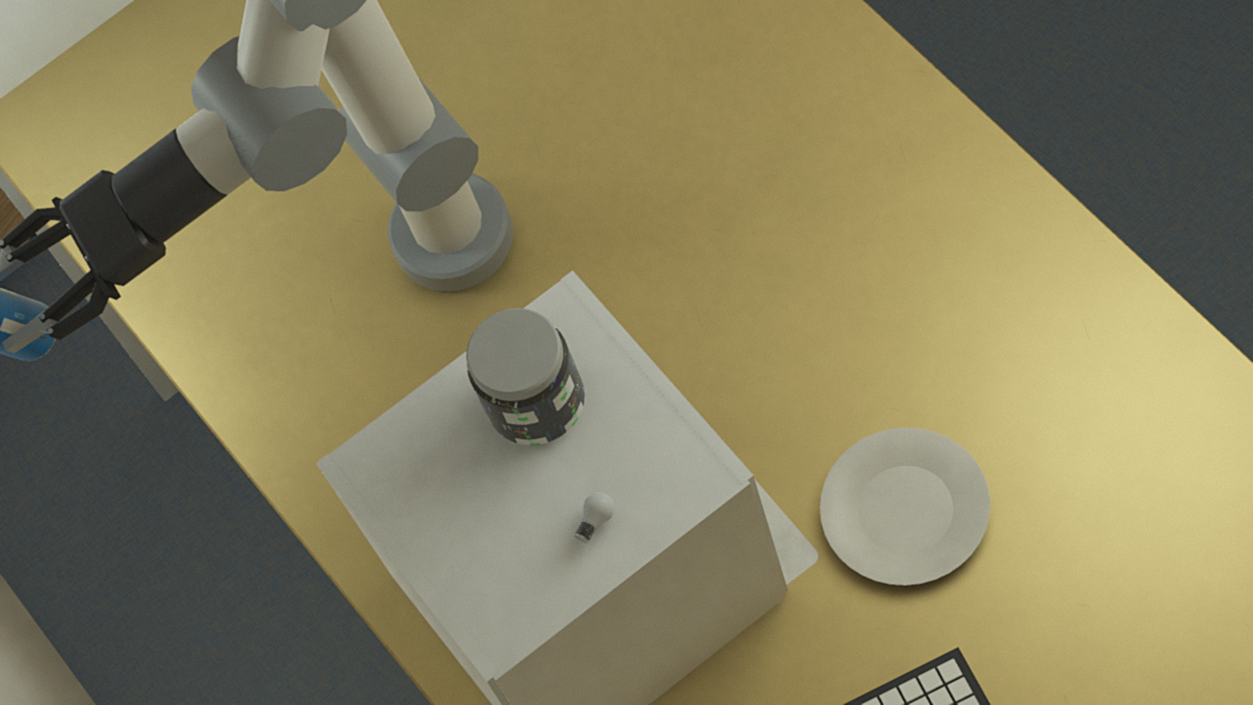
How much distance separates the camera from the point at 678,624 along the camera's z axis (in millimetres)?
2267

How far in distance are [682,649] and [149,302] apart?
0.68m

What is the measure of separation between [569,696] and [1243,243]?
134.2cm

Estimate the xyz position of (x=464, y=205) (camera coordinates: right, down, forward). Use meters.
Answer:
(-0.154, -0.140, 2.508)

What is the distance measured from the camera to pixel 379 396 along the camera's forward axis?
253.8 cm

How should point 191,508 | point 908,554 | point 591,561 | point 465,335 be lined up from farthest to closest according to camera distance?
point 191,508 > point 465,335 > point 908,554 > point 591,561

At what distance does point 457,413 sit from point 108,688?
1.16 m

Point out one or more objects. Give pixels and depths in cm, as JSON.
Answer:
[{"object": "plate", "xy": [905, 505], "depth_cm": 239.9}, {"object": "jar", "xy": [524, 377], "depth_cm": 210.6}]

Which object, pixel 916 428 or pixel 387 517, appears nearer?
pixel 387 517

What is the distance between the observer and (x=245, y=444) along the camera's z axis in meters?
2.54

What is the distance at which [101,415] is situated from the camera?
11.063 ft

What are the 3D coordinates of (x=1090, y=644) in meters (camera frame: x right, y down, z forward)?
(0.408, 0.257, 2.319)

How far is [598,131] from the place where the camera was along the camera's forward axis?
262.8cm

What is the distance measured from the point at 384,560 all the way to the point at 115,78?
2.293 ft

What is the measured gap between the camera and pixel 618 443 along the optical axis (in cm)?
217.9

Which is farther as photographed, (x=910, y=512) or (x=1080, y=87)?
(x=1080, y=87)

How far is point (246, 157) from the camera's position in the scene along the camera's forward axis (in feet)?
7.05

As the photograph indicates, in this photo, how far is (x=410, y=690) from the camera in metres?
3.14
